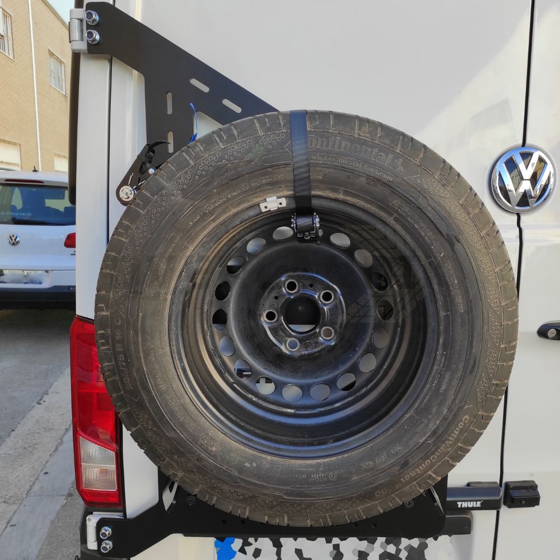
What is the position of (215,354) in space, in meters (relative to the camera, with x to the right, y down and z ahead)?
(-0.18, 0.21, 1.27)

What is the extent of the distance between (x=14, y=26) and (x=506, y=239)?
1943 centimetres

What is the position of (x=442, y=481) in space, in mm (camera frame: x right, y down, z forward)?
(476, 591, 1341)

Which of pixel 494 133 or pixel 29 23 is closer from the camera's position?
pixel 494 133

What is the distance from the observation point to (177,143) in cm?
127

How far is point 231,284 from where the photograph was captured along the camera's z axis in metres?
1.30

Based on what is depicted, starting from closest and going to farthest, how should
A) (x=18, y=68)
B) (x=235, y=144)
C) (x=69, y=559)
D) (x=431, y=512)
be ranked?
1. (x=235, y=144)
2. (x=431, y=512)
3. (x=69, y=559)
4. (x=18, y=68)

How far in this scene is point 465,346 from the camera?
1108 millimetres

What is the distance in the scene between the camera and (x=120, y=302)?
1.11 meters

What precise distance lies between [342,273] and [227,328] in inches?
14.3

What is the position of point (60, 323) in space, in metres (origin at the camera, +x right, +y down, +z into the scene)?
(-2.92, 0.58, 6.11)

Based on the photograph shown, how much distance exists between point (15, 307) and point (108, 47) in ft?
15.8

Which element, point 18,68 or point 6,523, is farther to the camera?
point 18,68

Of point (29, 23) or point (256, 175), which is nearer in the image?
point (256, 175)

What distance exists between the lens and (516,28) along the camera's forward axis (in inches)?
49.1

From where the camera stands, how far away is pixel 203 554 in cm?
144

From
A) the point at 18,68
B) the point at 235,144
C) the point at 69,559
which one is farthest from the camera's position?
the point at 18,68

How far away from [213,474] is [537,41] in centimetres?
144

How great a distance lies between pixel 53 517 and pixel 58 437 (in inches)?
37.2

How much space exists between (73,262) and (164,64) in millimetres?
4449

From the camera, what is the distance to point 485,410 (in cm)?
114

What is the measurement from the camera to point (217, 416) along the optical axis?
1.18m

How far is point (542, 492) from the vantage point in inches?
56.4
